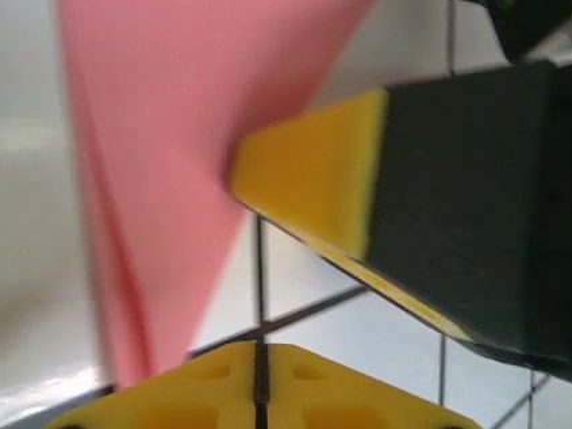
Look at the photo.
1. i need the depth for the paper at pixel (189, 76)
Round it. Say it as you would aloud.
five inches
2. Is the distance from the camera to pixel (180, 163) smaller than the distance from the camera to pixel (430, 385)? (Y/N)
Y
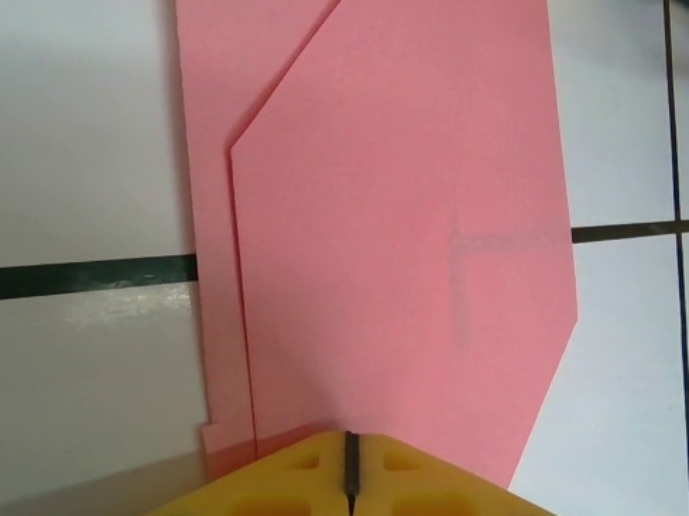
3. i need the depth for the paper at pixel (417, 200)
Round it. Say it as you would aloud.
four inches
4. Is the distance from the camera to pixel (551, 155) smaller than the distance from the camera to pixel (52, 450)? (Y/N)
N
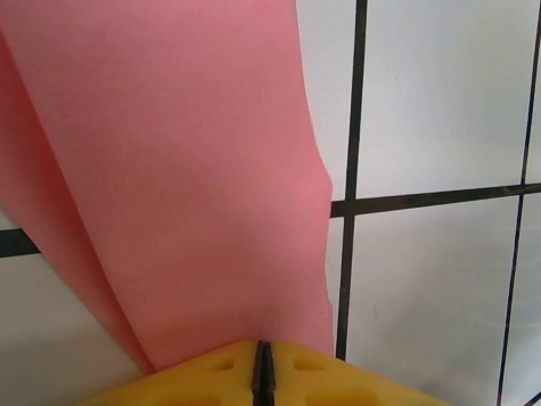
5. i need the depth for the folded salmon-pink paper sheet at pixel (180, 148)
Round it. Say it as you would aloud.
three inches
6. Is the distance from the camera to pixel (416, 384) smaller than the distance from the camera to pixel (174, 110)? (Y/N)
N
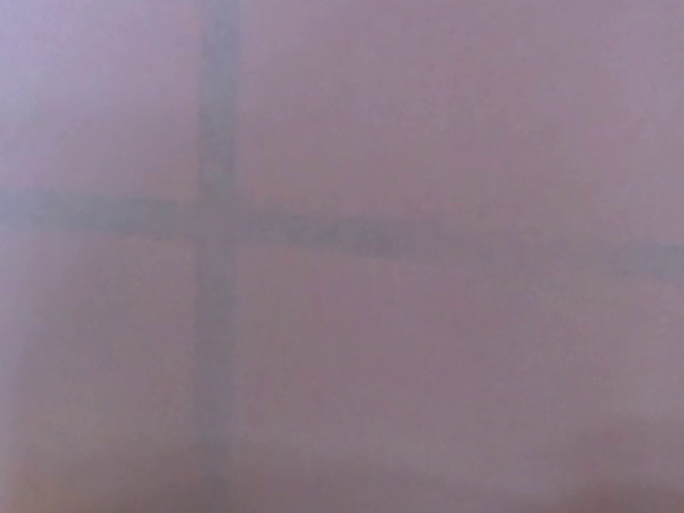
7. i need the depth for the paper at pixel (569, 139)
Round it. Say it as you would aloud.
three inches
